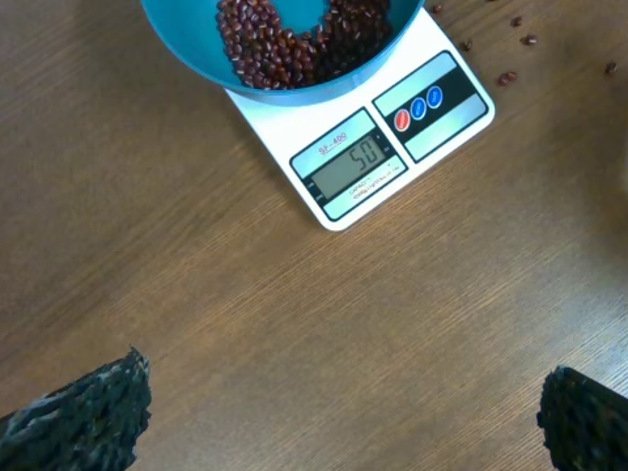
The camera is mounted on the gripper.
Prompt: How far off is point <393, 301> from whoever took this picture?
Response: 0.309 meters.

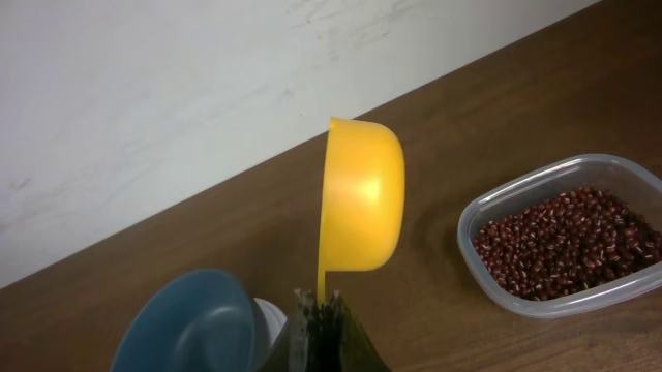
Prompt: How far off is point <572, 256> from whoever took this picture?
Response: 0.285 meters.

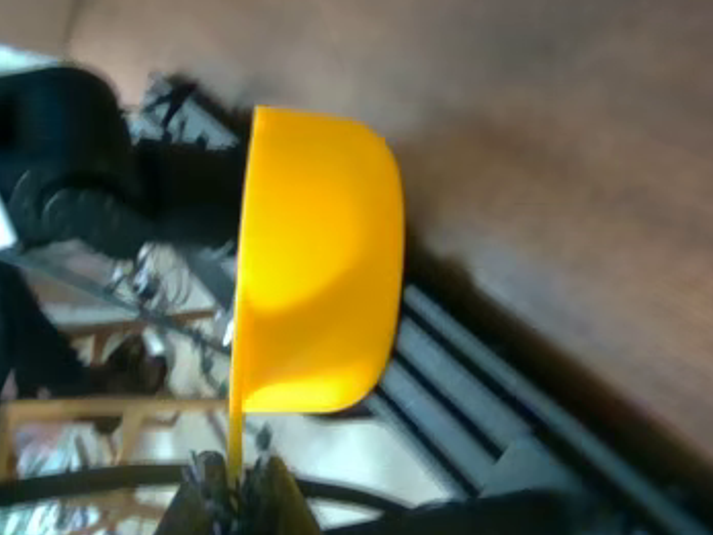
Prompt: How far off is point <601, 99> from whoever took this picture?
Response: 0.256 meters.

